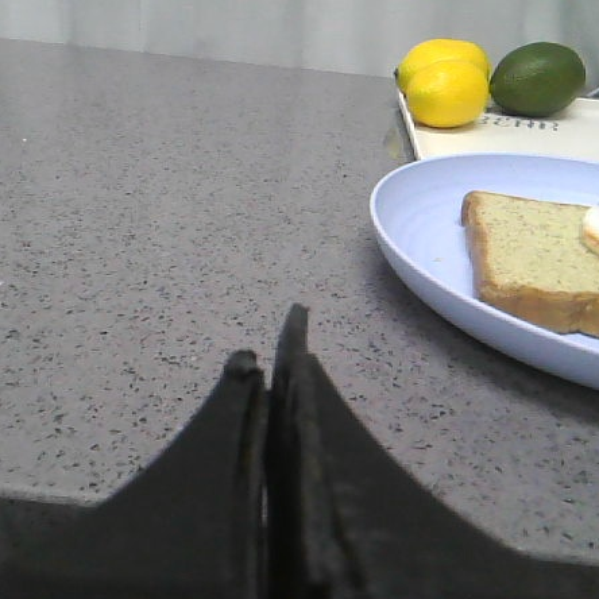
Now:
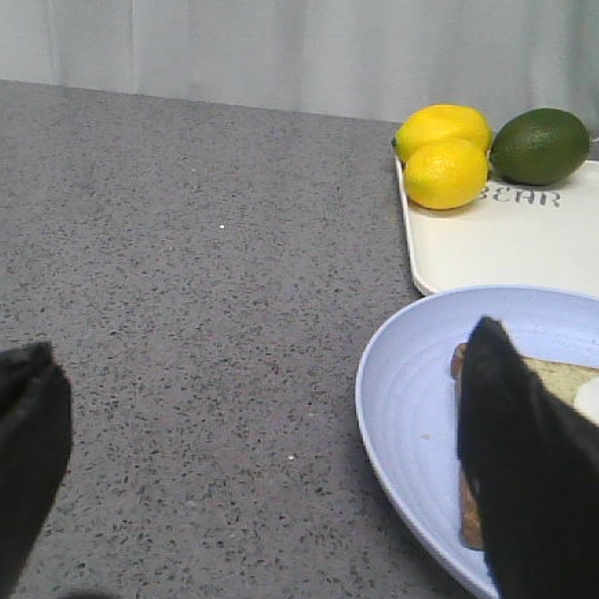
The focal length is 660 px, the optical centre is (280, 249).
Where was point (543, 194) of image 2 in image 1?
[541, 123]
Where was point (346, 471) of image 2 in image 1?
[361, 284]
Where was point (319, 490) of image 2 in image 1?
[334, 294]
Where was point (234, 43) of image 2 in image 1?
[238, 0]
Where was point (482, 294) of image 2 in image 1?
[488, 162]
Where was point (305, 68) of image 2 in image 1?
[307, 24]
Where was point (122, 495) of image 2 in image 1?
[142, 291]
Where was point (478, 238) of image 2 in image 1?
[480, 147]
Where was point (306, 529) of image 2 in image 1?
[324, 318]
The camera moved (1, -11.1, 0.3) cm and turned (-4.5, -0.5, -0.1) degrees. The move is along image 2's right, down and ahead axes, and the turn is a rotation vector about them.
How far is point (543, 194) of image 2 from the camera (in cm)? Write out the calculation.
In image 1: (541, 123)
Lens distortion: small
Corrected for the turn = (541, 123) rotated by (4.5, 0.5, 0.1) degrees = (553, 68)
Disparity in y = 68 - 194 = -126 px
Pixels from centre = 68 - 249 = -181 px
Depth = (focal length * move down - pixels from centre * move ahead) / disparity = (660 * (-11.1) - (-181) * 0.3) / (-126) = (-7326 - (-54.3)) / (-126) = -7271.7 / (-126) = 57.7 cm
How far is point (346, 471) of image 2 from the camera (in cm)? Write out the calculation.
In image 1: (361, 284)
Lens distortion: small
Corrected for the turn = (361, 284) rotated by (4.5, 0.5, 0.1) degrees = (367, 232)
Disparity in y = 232 - 471 = -239 px
Pixels from centre = 232 - 249 = -17 px
Depth = (focal length * move down - pixels from centre * move ahead) / disparity = (660 * (-11.1) - (-17) * 0.3) / (-239) = (-7326 - (-5.1)) / (-239) = -7320.9 / (-239) = 30.6 cm
